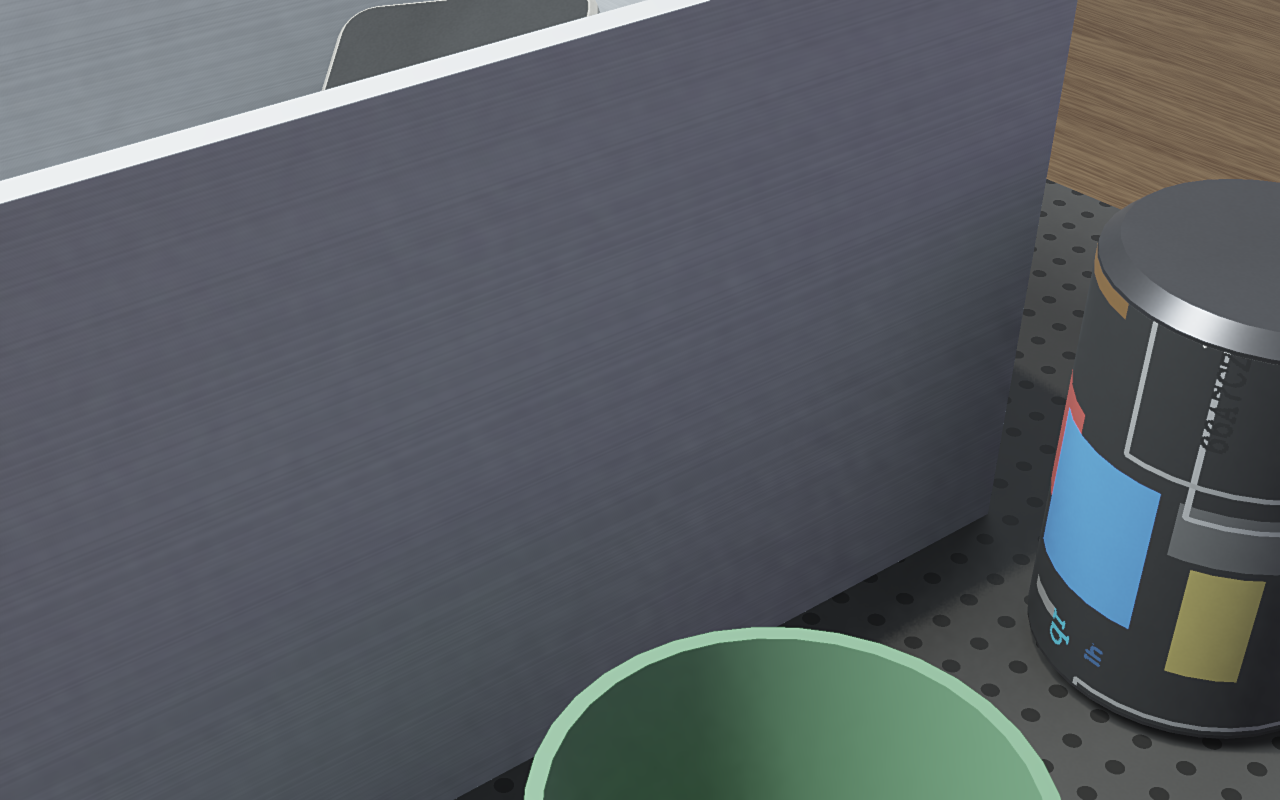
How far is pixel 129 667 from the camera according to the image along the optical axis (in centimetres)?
31.8

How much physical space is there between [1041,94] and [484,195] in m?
0.153

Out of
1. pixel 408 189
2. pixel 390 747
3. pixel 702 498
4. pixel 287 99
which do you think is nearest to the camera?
pixel 408 189

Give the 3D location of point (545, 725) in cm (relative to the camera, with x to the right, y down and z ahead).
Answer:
(-2.1, 7.3, 40.3)

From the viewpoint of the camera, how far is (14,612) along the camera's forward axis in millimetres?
296

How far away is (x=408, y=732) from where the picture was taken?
374 millimetres

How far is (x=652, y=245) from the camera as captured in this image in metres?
0.351

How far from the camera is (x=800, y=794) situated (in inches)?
13.24

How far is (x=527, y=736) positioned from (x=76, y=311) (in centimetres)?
16.4

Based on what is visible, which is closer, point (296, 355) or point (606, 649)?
point (296, 355)

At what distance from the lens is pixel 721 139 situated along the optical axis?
34.9 cm

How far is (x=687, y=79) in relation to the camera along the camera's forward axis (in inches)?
13.22

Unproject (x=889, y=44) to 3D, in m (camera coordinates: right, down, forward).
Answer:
(0.051, -0.072, 0.367)

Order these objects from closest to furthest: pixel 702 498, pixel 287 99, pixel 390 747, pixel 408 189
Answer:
1. pixel 408 189
2. pixel 390 747
3. pixel 702 498
4. pixel 287 99

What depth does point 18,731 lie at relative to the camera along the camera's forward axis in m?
0.309

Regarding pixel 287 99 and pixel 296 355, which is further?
pixel 287 99

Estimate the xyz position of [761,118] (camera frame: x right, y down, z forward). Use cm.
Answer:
(2.4, -5.5, 35.3)

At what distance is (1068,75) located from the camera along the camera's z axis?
7.119ft

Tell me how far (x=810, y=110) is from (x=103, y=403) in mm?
152

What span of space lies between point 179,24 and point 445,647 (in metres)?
0.206

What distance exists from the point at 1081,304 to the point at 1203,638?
19.7cm

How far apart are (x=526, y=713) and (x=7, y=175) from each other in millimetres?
204

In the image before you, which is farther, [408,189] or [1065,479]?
[1065,479]
